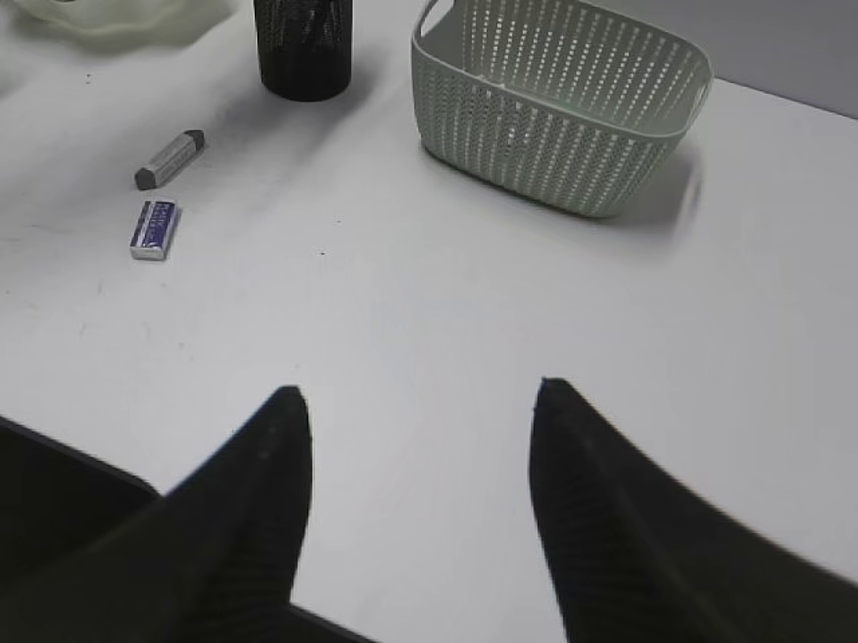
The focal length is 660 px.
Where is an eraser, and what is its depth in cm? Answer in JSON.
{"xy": [156, 228], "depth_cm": 43.4}
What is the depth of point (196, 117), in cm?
52.4
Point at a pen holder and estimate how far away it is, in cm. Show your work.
Pixel: (304, 55)
Edge pixels: (258, 50), (351, 50)
Size in pixels = 351 − 258 = 93 px
Physical size ≈ 7.6 cm
Depth = focal length × physical size ÷ size in pixels = 660 × 7.6 ÷ 93 = 53.9 cm
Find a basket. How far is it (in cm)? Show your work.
Pixel: (557, 109)
Edge pixels: (412, 47), (678, 144)
Size in pixels = √((678 − 412)² + (144 − 47)²) = 283 px
Physical size ≈ 19.0 cm
Depth = focal length × physical size ÷ size in pixels = 660 × 19.0 ÷ 283 = 44.3 cm
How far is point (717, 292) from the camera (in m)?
0.465
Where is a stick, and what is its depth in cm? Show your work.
Pixel: (169, 160)
Edge pixels: (138, 189), (203, 131)
Size in pixels = √((203 − 138)² + (189 − 131)²) = 87 px
Physical size ≈ 6.6 cm
Depth = focal length × physical size ÷ size in pixels = 660 × 6.6 ÷ 87 = 50.1 cm
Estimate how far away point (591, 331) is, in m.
0.431
